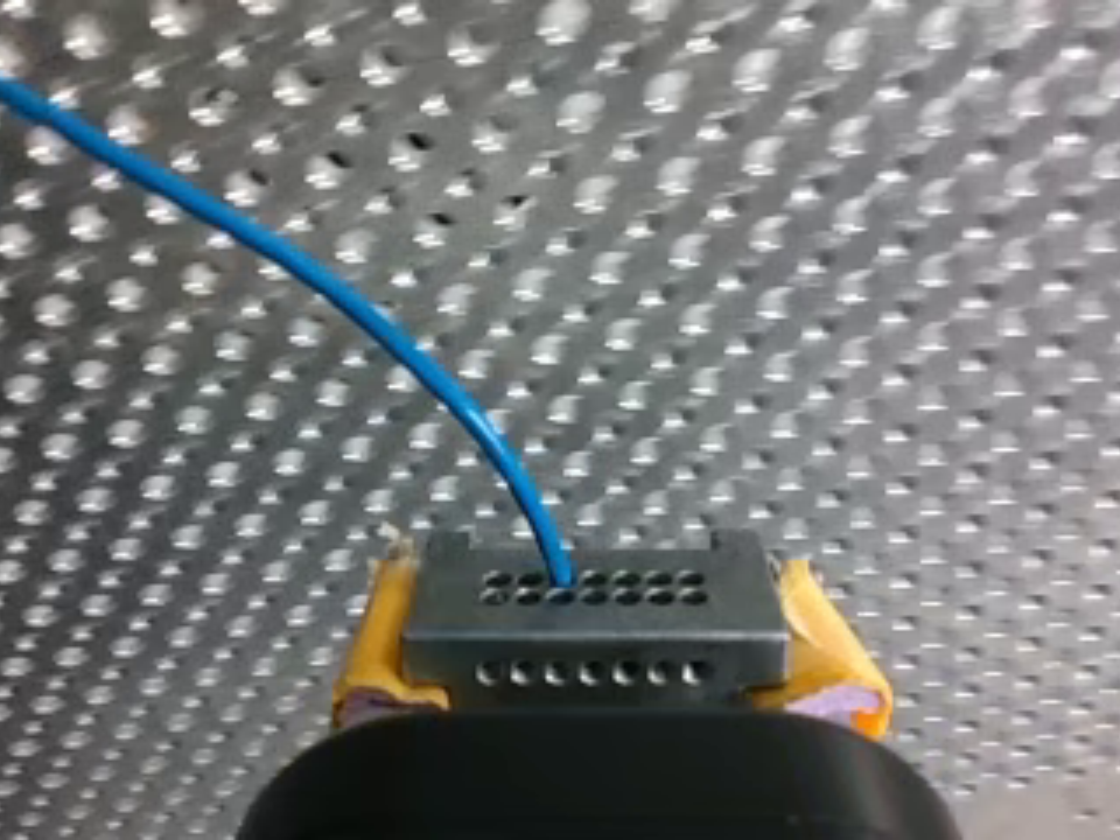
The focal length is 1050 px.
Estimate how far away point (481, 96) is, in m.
0.24
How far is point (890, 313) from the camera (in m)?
0.28
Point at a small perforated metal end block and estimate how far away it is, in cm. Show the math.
Location: (659, 635)
Endpoints: (411, 619), (782, 619)
Size in pixels = 782 - 411 = 371 px
Real size ≈ 3.9 cm
Distance from the camera = focal length · real size / size in pixels = 1050 · 3.9 / 371 = 11.0 cm
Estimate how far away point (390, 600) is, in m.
0.12
